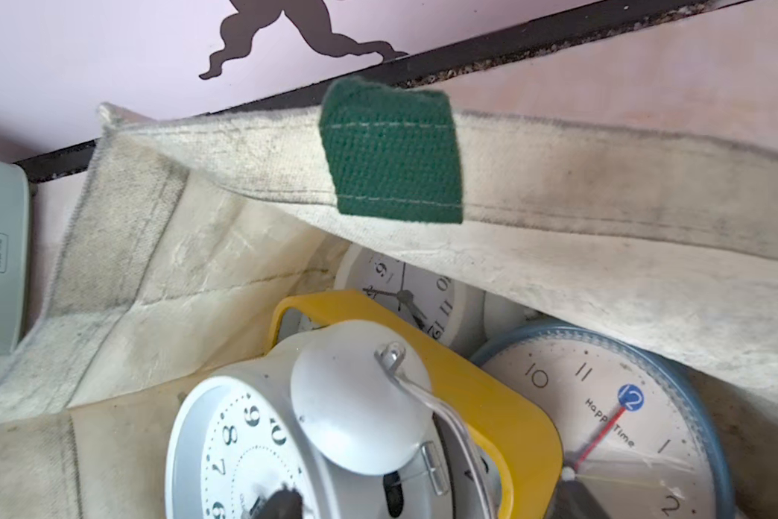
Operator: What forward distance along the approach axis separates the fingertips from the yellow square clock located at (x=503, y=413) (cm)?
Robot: The yellow square clock located at (x=503, y=413) is 9.3 centimeters ahead.
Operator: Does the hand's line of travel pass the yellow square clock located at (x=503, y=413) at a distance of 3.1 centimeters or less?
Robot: no
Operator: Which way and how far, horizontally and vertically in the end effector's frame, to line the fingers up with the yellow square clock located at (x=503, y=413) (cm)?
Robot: To center the yellow square clock located at (x=503, y=413) on the tool axis, the gripper moves 3.0 centimeters right and 6.9 centimeters down.
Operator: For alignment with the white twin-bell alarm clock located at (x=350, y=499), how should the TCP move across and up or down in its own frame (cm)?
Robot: Aligning the claw with the white twin-bell alarm clock located at (x=350, y=499) in the gripper's own frame takes 2.6 centimeters left and 5.4 centimeters down.
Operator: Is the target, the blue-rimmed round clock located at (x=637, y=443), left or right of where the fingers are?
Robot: For the blue-rimmed round clock located at (x=637, y=443), it's right.
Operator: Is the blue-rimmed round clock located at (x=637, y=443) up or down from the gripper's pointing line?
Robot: In the gripper's own frame, pointing straight at the blue-rimmed round clock located at (x=637, y=443) requires the gripper to move down.
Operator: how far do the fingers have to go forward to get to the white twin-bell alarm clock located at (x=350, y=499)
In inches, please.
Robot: 1.7 inches more.
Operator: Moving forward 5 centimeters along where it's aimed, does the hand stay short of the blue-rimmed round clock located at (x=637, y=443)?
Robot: yes
